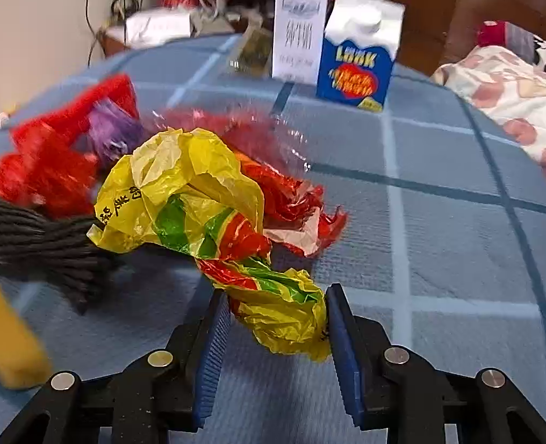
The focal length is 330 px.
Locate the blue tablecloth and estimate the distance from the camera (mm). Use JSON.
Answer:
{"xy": [439, 236], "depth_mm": 206}

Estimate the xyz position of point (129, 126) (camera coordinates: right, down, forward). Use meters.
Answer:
(-0.105, -0.069, 0.220)

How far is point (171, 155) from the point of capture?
10.6cm

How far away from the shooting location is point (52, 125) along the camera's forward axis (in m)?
0.209

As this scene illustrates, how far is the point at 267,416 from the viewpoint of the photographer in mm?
128

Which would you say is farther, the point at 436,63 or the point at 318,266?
the point at 436,63

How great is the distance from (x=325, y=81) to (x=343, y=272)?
0.219 m

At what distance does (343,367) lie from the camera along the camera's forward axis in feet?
0.287

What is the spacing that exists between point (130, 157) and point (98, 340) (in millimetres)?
98

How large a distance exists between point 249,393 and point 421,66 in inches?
116.37

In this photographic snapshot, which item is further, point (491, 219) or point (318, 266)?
point (491, 219)

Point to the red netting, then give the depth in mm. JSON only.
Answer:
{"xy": [47, 166], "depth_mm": 165}

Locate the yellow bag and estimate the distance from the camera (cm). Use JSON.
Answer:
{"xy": [192, 204], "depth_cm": 10.4}

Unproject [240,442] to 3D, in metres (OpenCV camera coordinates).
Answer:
(-0.014, 0.093, 0.118)

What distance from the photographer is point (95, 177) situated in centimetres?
20.5

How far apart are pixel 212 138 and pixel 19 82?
4.921 feet

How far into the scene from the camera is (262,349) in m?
0.153

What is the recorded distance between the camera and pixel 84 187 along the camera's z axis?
0.186 m

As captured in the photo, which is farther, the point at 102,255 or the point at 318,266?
the point at 318,266

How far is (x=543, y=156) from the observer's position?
0.493 metres
